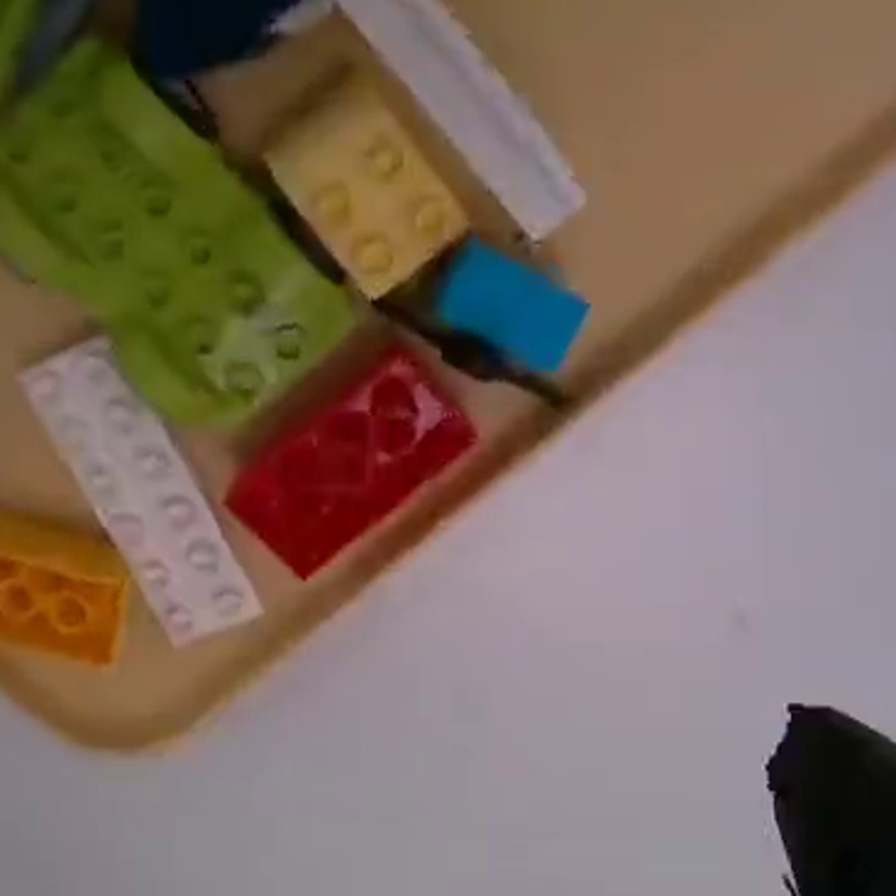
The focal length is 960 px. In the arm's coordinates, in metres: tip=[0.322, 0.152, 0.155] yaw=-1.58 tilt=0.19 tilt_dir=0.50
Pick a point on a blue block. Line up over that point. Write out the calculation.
Blue block: at (496, 299)
Going straight down, the gripper lands at: (372, 374)
Offset right in the picture ≈ 0.030 m
Offset up in the picture ≈ 0.022 m
Picture right, in the arm's axes = (cos(yaw), sin(yaw)) = (cos(-1.58), sin(-1.58)) = (-0.009, -1.000)
Picture up, in the arm's axes = (-sin(yaw), cos(yaw)) = (1.000, -0.009)
Move = offset right · picture right + offset up · picture up = 0.030 · (-0.009, -1.000) + 0.022 · (1.000, -0.009) = (0.022, -0.030) m
Target = tip + move = (0.322, 0.152) + (0.022, -0.030) = (0.344, 0.122) m
Length of the move = √(0.022² + (-0.030)²) = 0.037 m
Lined up to begin with (within 0.02 m)? 0.037 ≥ 0.02, so no
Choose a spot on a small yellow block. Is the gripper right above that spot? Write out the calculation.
Small yellow block: at (350, 164)
Going straight down, the gripper lands at: (372, 374)
Offset right in the picture ≈ -0.005 m
Offset up in the picture ≈ 0.053 m
Picture right, in the arm's axes = (cos(yaw), sin(yaw)) = (cos(-1.58), sin(-1.58)) = (-0.009, -1.000)
Picture up, in the arm's axes = (-sin(yaw), cos(yaw)) = (1.000, -0.009)
Move = offset right · picture right + offset up · picture up = -0.005 · (-0.009, -1.000) + 0.053 · (1.000, -0.009) = (0.053, 0.005) m
Target = tip + move = (0.322, 0.152) + (0.053, 0.005) = (0.375, 0.157) m
Length of the move = √(0.053² + 0.005²) = 0.053 m
Lined up (within 0.02 m)? 0.053 ≥ 0.02, so no
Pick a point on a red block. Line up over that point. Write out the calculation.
Red block: at (372, 448)
Going straight down, the gripper lands at: (372, 374)
Offset right in the picture ≈ 0.000 m
Offset up in the picture ≈ -0.020 m
Picture right, in the arm's axes = (cos(yaw), sin(yaw)) = (cos(-1.58), sin(-1.58)) = (-0.009, -1.000)
Picture up, in the arm's axes = (-sin(yaw), cos(yaw)) = (1.000, -0.009)
Move = offset right · picture right + offset up · picture up = 0.000 · (-0.009, -1.000) + (-0.020) · (1.000, -0.009) = (-0.020, 0.000) m
Target = tip + move = (0.322, 0.152) + (-0.020, 0.000) = (0.302, 0.152) m
Length of the move = √((-0.020)² + 0.000²) = 0.02000 m
Lined up to begin with (within 0.02 m)? 0.02000 ≥ 0.02, so no
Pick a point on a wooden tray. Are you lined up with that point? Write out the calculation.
Wooden tray: at (736, 8)
Going straight down, the gripper lands at: (372, 374)
Offset right in the picture ≈ 0.086 m
Offset up in the picture ≈ 0.089 m
Picture right, in the arm's axes = (cos(yaw), sin(yaw)) = (cos(-1.58), sin(-1.58)) = (-0.009, -1.000)
Picture up, in the arm's axes = (-sin(yaw), cos(yaw)) = (1.000, -0.009)
Move = offset right · picture right + offset up · picture up = 0.086 · (-0.009, -1.000) + 0.089 · (1.000, -0.009) = (0.088, -0.087) m
Target = tip + move = (0.322, 0.152) + (0.088, -0.087) = (0.410, 0.065) m
Length of the move = √(0.088² + (-0.087)²) = 0.124 m
Lined up (within 0.02 m)? 0.124 ≥ 0.02, so no
